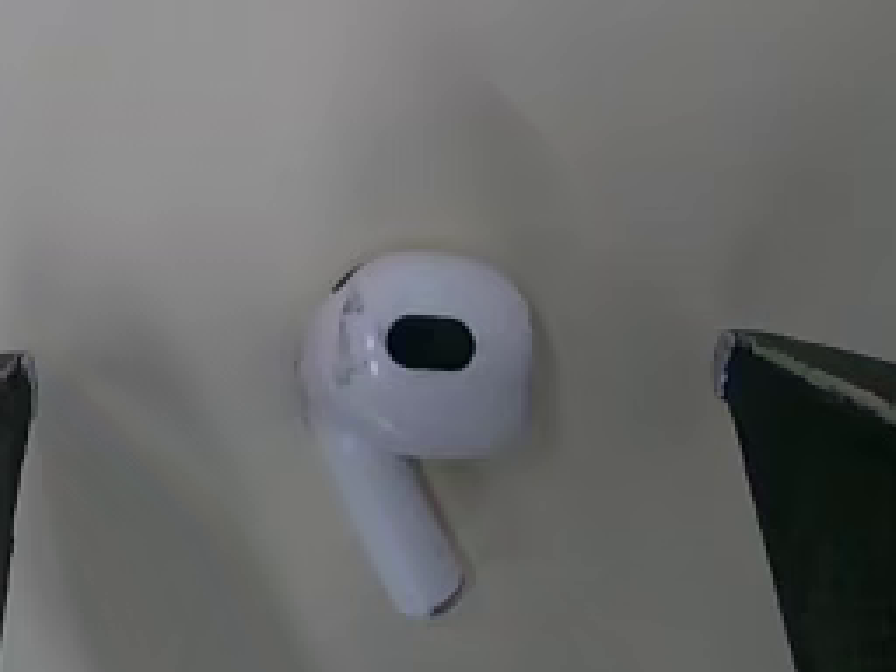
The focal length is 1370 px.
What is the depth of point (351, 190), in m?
0.102
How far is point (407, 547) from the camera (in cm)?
10.7
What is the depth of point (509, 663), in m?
0.111
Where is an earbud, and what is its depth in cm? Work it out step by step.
Location: (418, 344)
Edge pixels: (316, 435), (516, 435)
Apparent size = 516 - 316 = 200 px
Physical size ~ 1.5 cm
Depth = focal length * physical size / apparent size = 1370 * 1.5 / 200 = 10.3 cm
